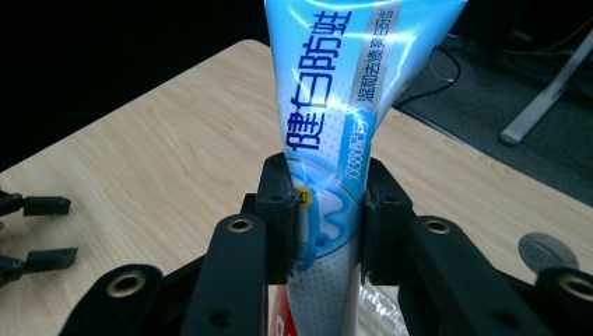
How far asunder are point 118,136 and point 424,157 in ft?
1.365

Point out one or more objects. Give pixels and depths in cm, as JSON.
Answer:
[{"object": "toothpaste tube", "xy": [336, 140], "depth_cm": 8.4}]

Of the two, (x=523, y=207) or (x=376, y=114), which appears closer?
(x=376, y=114)

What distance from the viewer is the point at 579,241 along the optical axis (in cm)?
29.3

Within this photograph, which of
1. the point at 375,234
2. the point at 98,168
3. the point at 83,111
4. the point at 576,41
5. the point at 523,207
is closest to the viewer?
the point at 375,234

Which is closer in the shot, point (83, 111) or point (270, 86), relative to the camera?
point (270, 86)

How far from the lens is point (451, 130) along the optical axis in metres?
1.247

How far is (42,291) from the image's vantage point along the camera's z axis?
0.301 meters

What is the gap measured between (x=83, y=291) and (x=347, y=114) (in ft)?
1.113

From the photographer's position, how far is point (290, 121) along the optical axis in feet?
0.283

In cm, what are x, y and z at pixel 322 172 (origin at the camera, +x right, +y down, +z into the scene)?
(0.7, 0.1, 8.5)

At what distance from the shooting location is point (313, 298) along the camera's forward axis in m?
0.089

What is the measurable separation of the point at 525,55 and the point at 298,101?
190.9cm

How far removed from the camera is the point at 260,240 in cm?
6.8

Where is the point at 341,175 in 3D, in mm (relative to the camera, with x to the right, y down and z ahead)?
(13, 2, 84)

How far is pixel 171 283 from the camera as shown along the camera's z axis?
0.065 metres

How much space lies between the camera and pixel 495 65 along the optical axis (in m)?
1.489
